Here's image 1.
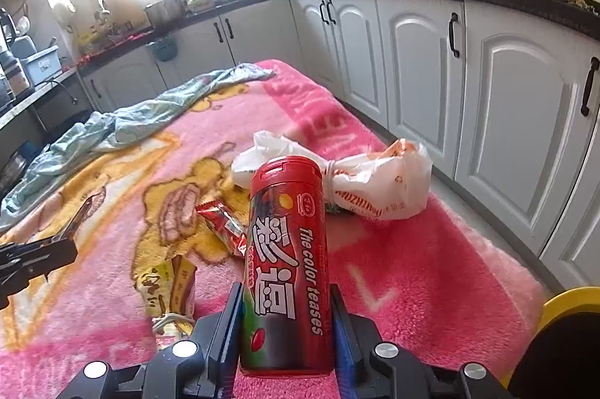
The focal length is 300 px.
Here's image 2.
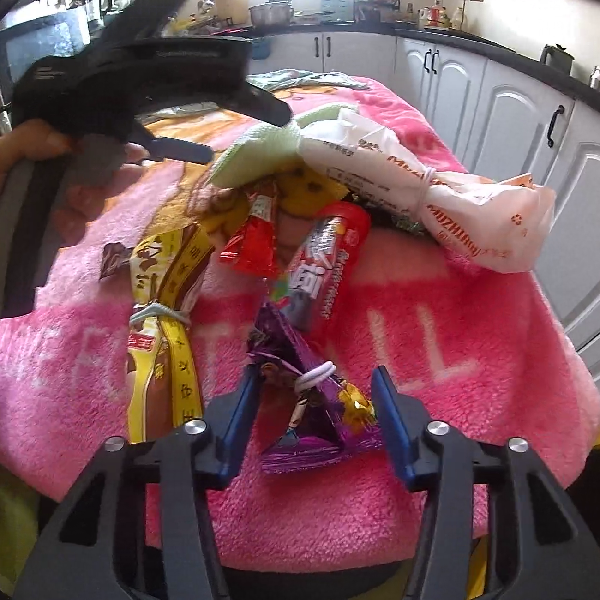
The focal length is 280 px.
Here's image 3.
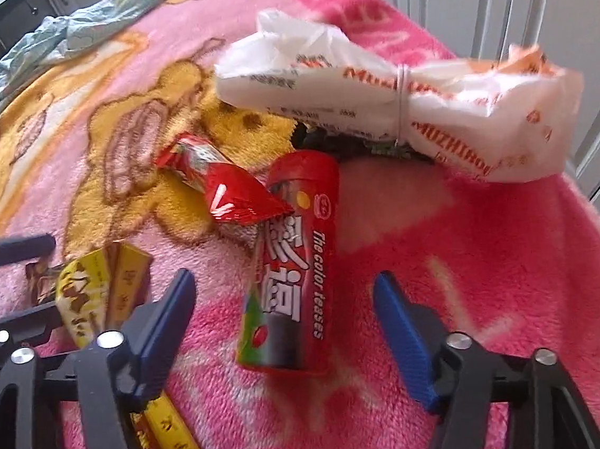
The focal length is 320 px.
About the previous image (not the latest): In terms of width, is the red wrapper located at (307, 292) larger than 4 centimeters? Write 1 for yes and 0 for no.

0

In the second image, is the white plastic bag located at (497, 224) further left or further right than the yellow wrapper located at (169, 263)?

right

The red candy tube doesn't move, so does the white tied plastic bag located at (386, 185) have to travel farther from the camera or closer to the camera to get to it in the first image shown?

closer

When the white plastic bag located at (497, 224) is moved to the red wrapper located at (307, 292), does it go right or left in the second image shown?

left

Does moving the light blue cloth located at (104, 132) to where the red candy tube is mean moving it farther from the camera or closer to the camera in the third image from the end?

closer

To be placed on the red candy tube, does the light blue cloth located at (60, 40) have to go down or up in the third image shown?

down

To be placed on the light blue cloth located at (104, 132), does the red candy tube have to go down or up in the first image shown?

up

